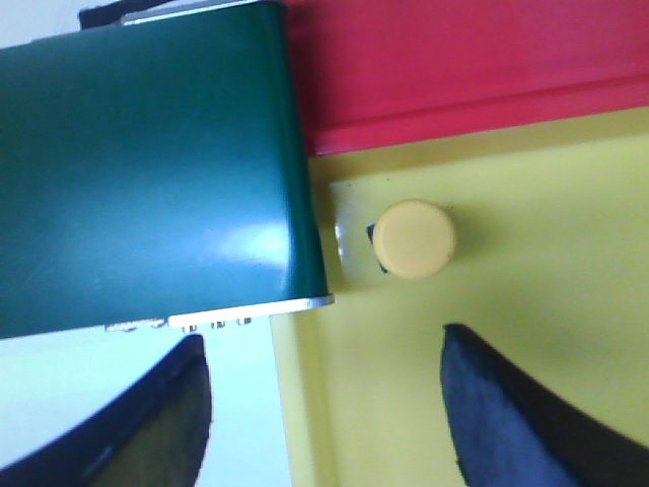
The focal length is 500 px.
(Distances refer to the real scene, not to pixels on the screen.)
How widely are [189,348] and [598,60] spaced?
29.9cm

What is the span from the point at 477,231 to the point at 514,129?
6.3cm

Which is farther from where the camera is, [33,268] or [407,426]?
[407,426]

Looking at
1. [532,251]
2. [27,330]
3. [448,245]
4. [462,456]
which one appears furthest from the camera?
[532,251]

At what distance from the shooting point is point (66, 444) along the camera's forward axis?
72mm

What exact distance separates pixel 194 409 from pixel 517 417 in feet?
0.196

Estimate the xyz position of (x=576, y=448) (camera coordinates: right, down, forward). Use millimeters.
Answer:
(34, 29, 67)

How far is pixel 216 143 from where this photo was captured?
0.246m

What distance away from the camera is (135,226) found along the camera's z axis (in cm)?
24.8

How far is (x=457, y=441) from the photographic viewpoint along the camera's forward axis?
0.349 feet

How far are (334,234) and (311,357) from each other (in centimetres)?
7.6

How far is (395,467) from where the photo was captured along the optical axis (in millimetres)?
303

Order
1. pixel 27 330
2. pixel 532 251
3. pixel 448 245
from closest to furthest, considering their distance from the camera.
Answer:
pixel 448 245 < pixel 27 330 < pixel 532 251

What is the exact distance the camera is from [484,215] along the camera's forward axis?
0.985 feet

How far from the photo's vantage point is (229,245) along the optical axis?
245mm

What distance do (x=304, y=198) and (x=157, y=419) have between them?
17.3 cm

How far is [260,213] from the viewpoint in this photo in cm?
24.4

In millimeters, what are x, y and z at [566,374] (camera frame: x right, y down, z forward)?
(144, 84, 296)

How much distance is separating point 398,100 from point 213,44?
0.117m

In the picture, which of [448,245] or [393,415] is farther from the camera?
[393,415]

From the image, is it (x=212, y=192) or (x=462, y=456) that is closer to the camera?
(x=462, y=456)

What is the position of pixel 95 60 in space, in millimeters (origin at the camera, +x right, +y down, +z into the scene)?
(-112, -85, 251)

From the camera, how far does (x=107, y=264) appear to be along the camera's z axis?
0.817 feet
